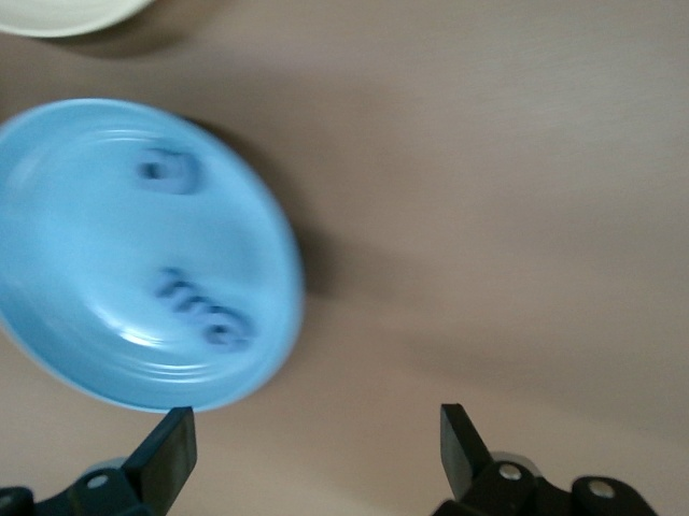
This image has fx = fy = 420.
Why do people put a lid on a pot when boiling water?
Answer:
The lid traps heat, so the water boils faster.
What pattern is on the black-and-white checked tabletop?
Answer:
It isn't checked; it's plain beige.
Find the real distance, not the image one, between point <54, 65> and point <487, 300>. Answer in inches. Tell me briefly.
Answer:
A straight line from point <54, 65> to point <487, 300> would be 11.0 inches long.
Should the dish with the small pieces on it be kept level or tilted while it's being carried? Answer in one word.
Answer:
Level
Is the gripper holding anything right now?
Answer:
No, its jaws are open with nothing held between them.
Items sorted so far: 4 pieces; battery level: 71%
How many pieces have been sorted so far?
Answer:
4 pieces
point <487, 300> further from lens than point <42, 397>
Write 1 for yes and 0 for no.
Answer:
0
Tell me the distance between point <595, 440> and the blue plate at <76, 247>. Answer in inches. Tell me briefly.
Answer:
distance from point <595, 440> to the blue plate at <76, 247> is roughly 14.6 inches
